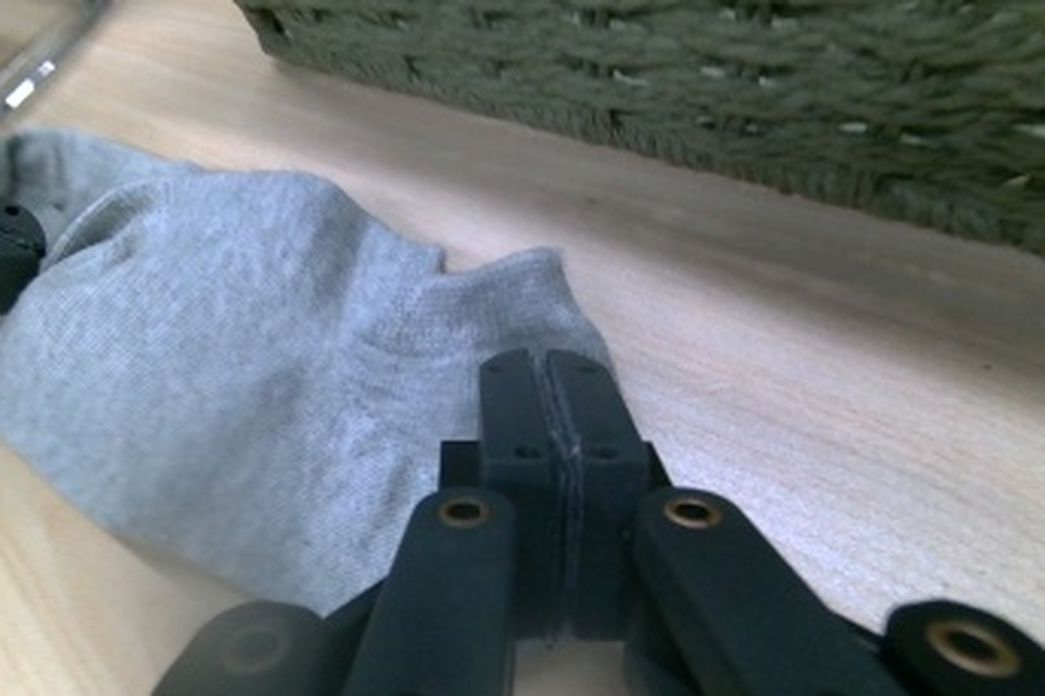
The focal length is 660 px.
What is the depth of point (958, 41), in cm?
8.7
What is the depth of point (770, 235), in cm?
12.3
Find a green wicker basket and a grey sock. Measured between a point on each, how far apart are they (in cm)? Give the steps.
Green wicker basket: at (925, 113), depth ≈ 9.8 cm
Grey sock: at (223, 372), depth ≈ 11.1 cm
Difference in the image plane ≈ 11.7 cm
Depth difference = 11.1 - 9.8 = 1.3 cm
Straight-line distance = √(difference in the image plane² + depth difference²) = √(11.7² + 1.3²) = 11.8 cm
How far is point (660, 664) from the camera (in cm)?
6.9
